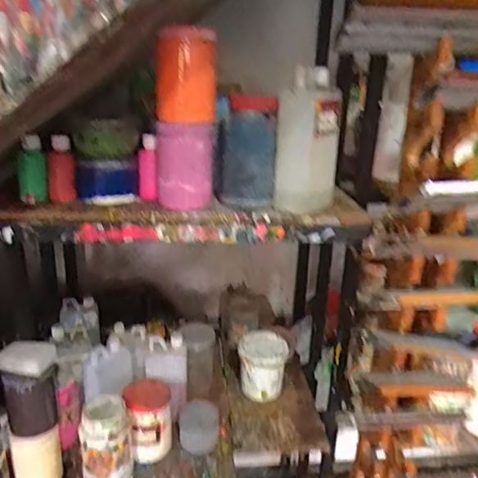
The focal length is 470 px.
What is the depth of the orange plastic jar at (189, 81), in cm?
71.2
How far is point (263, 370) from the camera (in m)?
1.173
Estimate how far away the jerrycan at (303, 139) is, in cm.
73.7
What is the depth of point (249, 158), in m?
0.715
